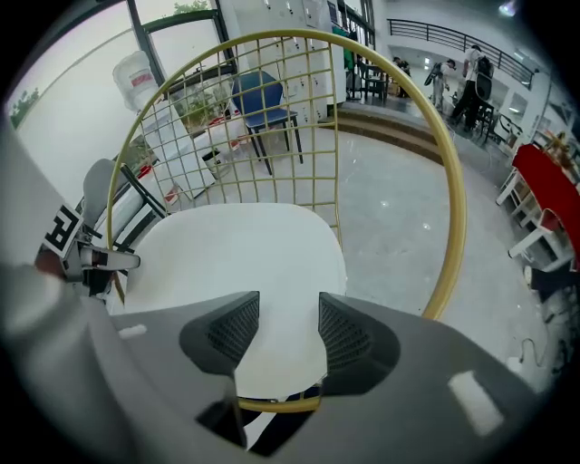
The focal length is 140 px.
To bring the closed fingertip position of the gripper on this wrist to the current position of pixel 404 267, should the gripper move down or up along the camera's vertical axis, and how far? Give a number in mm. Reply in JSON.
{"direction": "down", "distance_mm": 137}

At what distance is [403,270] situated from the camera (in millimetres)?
523

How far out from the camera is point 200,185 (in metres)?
1.090

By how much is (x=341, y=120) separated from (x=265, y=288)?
7.115 ft

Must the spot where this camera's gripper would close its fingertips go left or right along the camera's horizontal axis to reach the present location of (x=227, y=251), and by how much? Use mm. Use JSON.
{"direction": "left", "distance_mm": 90}

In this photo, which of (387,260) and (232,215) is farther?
(387,260)

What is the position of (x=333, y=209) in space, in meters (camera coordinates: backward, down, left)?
(-0.799, -0.110, -0.263)

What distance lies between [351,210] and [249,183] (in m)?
0.813

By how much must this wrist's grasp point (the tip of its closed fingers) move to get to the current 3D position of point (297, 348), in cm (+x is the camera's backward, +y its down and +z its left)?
(-0.6, 6.9, -1.5)

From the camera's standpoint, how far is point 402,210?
70.7 cm

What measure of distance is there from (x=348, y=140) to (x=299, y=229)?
1.633 metres

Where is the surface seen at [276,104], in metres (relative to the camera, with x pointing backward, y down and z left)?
(-0.980, -1.104, 0.119)

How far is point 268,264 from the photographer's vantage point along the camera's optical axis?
0.580ft

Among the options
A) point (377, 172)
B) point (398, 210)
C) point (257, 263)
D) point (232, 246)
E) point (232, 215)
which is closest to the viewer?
point (257, 263)

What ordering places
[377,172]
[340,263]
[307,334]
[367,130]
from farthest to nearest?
[367,130] → [377,172] → [340,263] → [307,334]

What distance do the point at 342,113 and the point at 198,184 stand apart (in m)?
2.086

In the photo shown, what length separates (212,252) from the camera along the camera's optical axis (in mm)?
204

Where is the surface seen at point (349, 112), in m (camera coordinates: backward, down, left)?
(-1.503, -1.622, -0.832)

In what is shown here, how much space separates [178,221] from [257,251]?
204 mm

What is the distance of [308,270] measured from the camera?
0.160 metres

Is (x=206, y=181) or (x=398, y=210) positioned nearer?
(x=398, y=210)

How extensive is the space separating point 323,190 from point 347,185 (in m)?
0.184

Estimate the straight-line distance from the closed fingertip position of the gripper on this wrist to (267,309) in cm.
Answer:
5.9

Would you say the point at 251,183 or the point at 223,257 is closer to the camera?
the point at 223,257

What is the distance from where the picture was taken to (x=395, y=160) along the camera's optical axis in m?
1.014

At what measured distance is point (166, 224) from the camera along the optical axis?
0.241m

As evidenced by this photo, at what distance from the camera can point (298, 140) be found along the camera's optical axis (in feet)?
3.270
